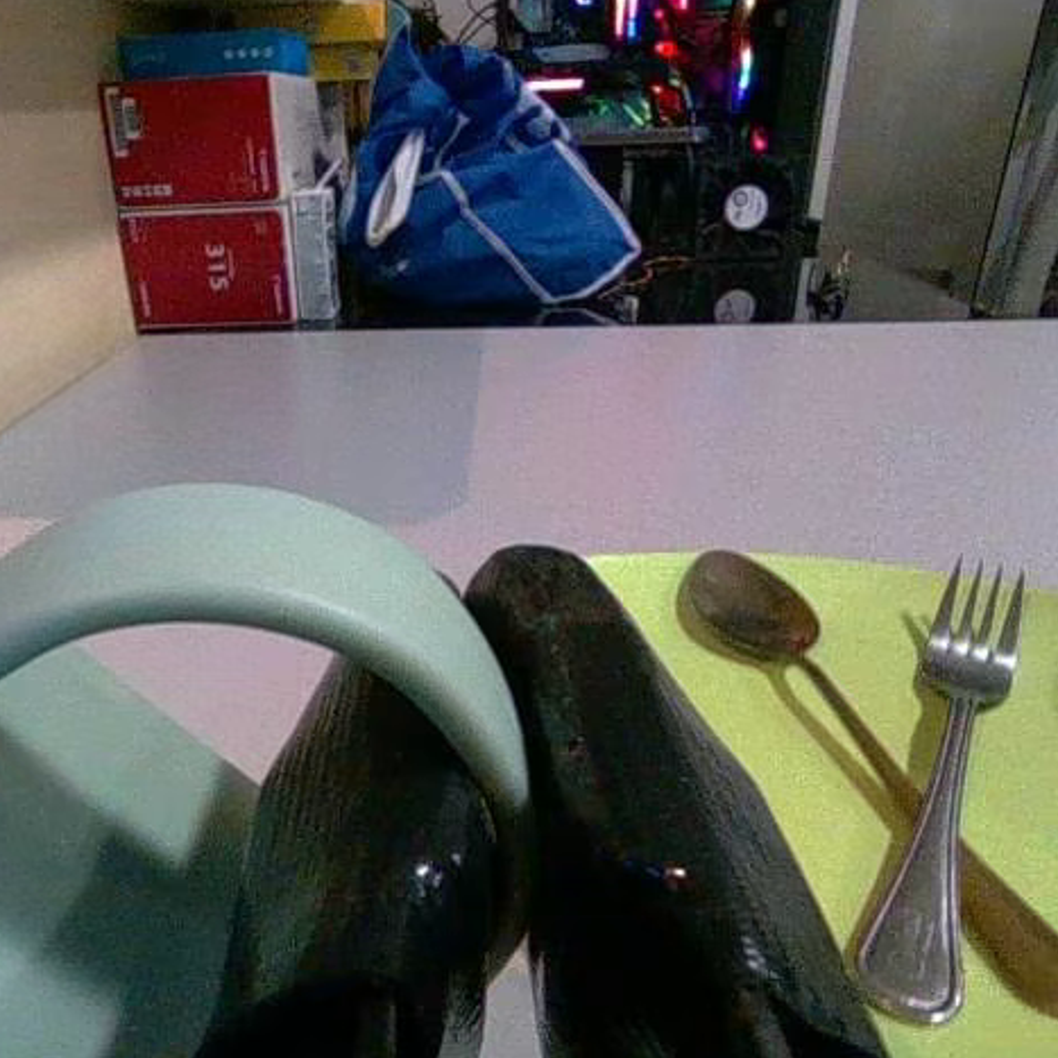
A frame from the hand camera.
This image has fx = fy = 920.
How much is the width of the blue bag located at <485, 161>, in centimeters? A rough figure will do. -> Maybe 27 centimeters.
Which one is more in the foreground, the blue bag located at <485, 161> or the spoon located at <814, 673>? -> The spoon, it seems.
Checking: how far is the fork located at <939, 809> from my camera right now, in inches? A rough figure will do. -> About 9 inches.
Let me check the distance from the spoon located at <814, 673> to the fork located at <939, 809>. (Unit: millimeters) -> Roughly 66 millimeters in a straight line.
